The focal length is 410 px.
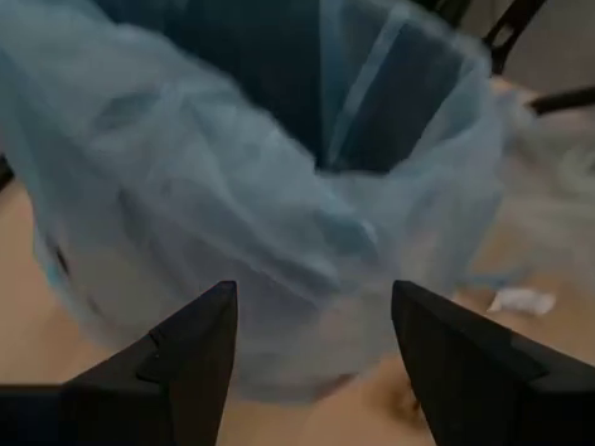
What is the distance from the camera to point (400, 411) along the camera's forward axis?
400 mm

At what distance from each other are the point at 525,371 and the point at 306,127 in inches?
9.61

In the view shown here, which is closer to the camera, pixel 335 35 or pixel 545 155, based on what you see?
pixel 335 35

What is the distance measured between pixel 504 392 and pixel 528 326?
50.3 cm

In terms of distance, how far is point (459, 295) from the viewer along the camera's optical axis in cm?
49.3

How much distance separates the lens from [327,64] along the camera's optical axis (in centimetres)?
26.0

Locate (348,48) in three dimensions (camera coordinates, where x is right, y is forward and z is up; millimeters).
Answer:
(31, 250, 106)

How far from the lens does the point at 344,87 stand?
10.39 inches

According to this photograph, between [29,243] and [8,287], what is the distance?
0.05 metres

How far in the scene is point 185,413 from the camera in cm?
6.4

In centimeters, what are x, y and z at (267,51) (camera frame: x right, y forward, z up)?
(-1.9, 25.9, 10.9)

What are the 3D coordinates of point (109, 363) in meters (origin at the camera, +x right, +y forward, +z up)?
(-0.029, 0.062, -0.022)

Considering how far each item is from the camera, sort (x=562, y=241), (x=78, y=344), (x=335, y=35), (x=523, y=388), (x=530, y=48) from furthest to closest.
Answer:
1. (x=530, y=48)
2. (x=562, y=241)
3. (x=78, y=344)
4. (x=335, y=35)
5. (x=523, y=388)

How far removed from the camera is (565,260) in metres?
0.49

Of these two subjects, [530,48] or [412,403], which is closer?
[412,403]

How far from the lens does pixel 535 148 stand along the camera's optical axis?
1.926ft

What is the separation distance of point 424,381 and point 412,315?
0.01m

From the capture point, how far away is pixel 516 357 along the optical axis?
0.07 meters

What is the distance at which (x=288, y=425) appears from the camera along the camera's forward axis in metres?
0.37

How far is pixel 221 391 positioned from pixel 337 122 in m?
0.22

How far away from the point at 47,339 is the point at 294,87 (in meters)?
0.31

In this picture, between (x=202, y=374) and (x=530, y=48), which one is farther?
(x=530, y=48)

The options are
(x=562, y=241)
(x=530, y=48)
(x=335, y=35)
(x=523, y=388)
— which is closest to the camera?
(x=523, y=388)
